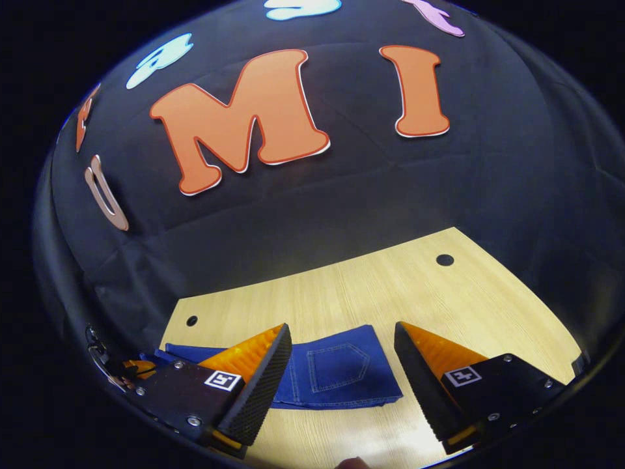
nearer the camera? the dark blue denim jeans at (335,371) or the light wooden tabletop at (387,294)
A. the light wooden tabletop
B. the dark blue denim jeans
=> B
Along the optical axis, what's the offset from the point at (428,374) to the point at (177,330)?
A. 38 inches
B. 18 inches
=> B
depth from camera for the point at (296,315)
A. 10 inches
B. 19 inches
=> B
The point at (492,174) — depth?
A. 18 inches
B. 29 inches
C. 11 inches
D. 47 inches
=> A
How do the point at (276,107) and the point at (169,247) compare, which is closer to the camera?
A. the point at (169,247)
B. the point at (276,107)
=> B
Less than 8 inches between the lens and the point at (380,204)?
A. No
B. Yes
=> A
how far between the point at (276,107) and the point at (177,330)
A. 50 inches
B. 30 inches
=> B
Say how far the light wooden tabletop at (387,294) is from the dark blue denim jeans at (335,371).
A. 6 inches
B. 10 inches
C. 17 inches
D. 3 inches
=> B
